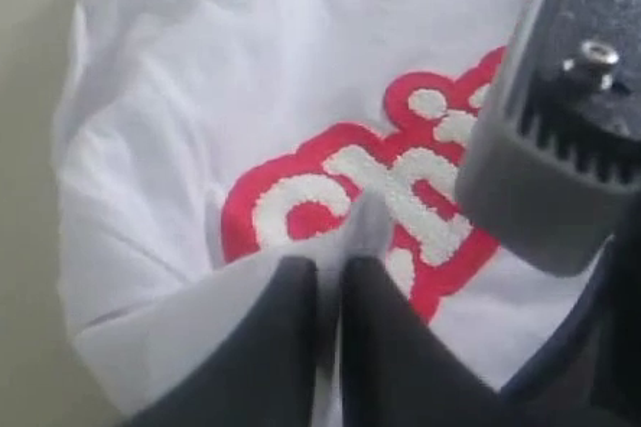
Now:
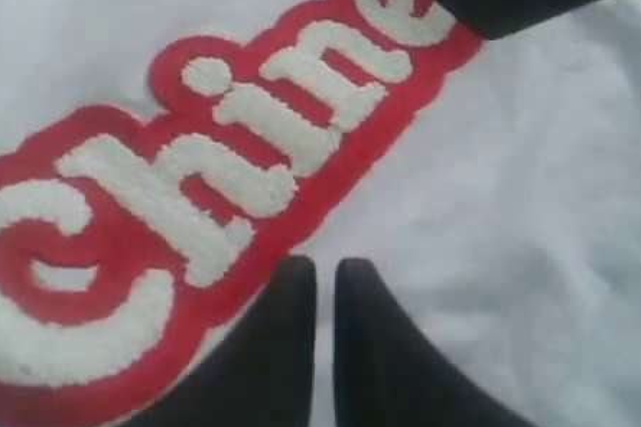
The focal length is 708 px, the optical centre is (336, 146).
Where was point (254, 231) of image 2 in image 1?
[472, 226]
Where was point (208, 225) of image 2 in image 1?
[435, 219]
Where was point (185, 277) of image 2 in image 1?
[421, 256]
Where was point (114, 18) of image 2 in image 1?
[356, 56]
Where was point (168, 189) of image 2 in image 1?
[403, 190]
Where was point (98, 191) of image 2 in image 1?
[353, 187]
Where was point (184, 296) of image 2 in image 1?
[421, 270]
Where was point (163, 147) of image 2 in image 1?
[398, 157]
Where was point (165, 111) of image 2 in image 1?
[397, 130]
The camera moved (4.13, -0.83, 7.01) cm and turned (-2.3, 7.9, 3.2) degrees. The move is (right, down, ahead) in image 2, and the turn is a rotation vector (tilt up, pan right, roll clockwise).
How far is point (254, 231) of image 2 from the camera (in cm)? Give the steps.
In image 1: (472, 226)
Lens distortion: small
With the camera's turn undone = (472, 226) rotated by (2.3, -7.9, -3.2) degrees = (376, 191)
Disparity in x = 376 - 254 = 122 px
Pixels from centre = 376 - 336 = 40 px
Depth = (focal length × move right - pixels from centre × move ahead) / disparity = (708 × 4.13 - 40 × 7.01) / 122 = (2924.04 - 280.4) / 122 = 2643.64 / 122 = 21.7 cm
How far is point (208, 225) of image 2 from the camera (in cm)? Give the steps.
In image 1: (435, 219)
Lens distortion: small
With the camera's turn undone = (435, 219) rotated by (2.3, -7.9, -3.2) degrees = (340, 187)
Disparity in x = 340 - 208 = 132 px
Pixels from centre = 340 - 336 = 4 px
Depth = (focal length × move right - pixels from centre × move ahead) / disparity = (708 × 4.13 - 4 × 7.01) / 132 = (2924.04 - 28.04) / 132 = 2896 / 132 = 21.9 cm
